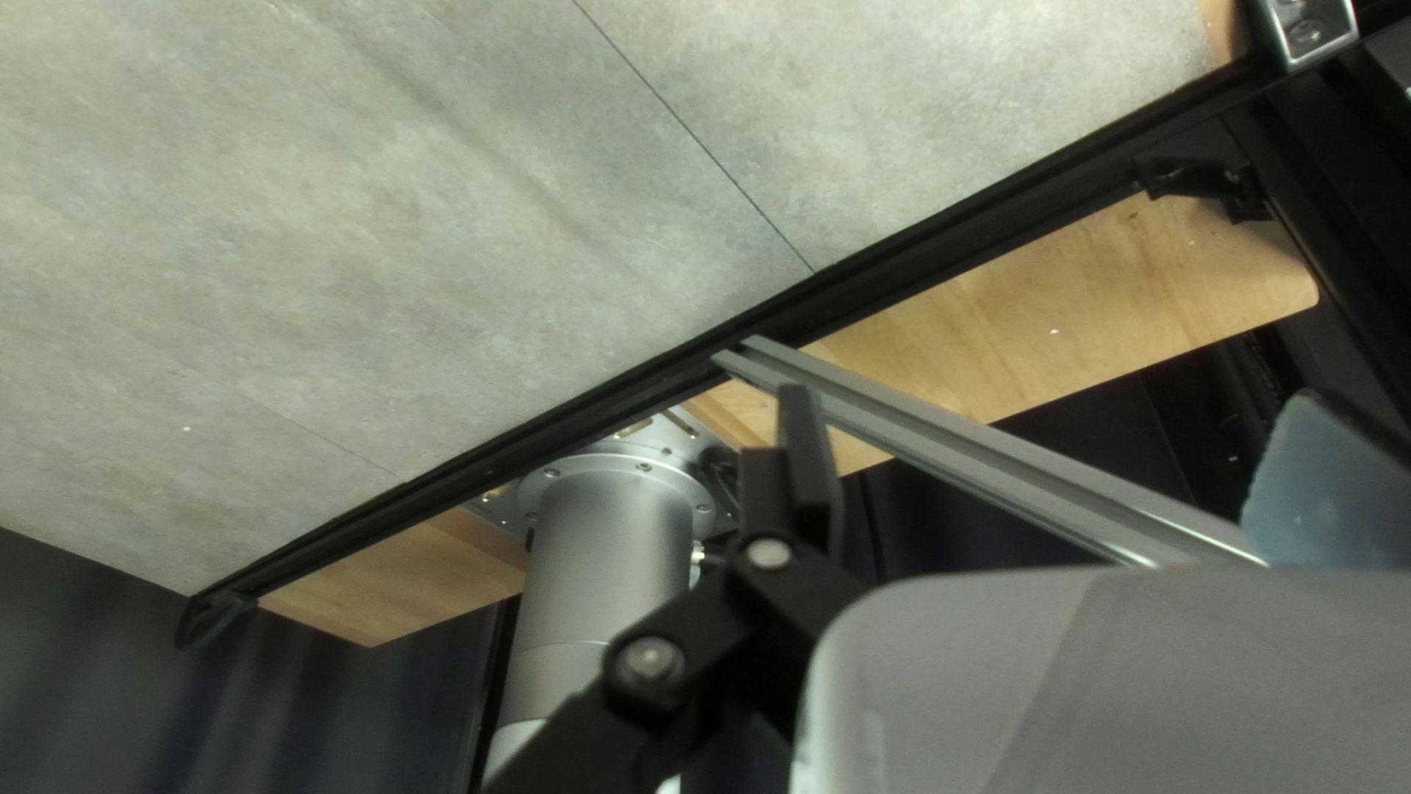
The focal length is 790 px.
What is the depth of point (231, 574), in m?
0.619
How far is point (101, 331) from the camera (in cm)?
40.6
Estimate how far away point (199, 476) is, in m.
0.511
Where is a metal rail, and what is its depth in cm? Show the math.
Pixel: (955, 448)
Edges: (976, 494), (1001, 431)
Size in the image = √((1001 − 976)² + (494 − 431)²) = 68 px
Real size ≈ 2.2 cm
Distance = focal length × real size / size in the image = 790 × 2.2 / 68 = 25.6 cm
